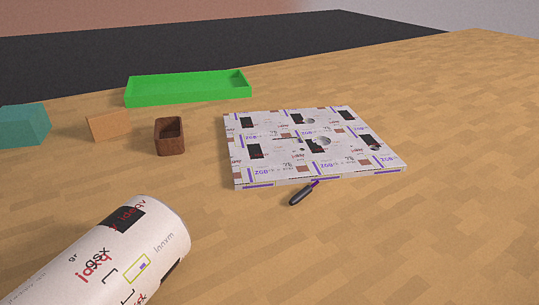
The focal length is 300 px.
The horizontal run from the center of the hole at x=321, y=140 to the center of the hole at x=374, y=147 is 7.2 centimeters.
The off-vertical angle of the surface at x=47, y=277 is 82°.
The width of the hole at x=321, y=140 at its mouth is 2.7 centimeters.
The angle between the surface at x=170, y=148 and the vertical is 0°.
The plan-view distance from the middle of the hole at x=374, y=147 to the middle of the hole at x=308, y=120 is 11.1 centimeters.
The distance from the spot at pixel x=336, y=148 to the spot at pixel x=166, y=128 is 24.8 centimeters.
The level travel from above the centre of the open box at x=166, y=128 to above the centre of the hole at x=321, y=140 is 21.2 centimeters.
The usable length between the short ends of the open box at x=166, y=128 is 6.1 centimeters.
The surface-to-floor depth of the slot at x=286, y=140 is 0.4 centimeters.
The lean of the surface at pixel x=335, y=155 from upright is 90°.
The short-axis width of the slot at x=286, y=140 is 1.7 centimeters.
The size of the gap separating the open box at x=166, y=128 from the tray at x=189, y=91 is 10.2 centimeters.
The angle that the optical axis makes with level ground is 33°.
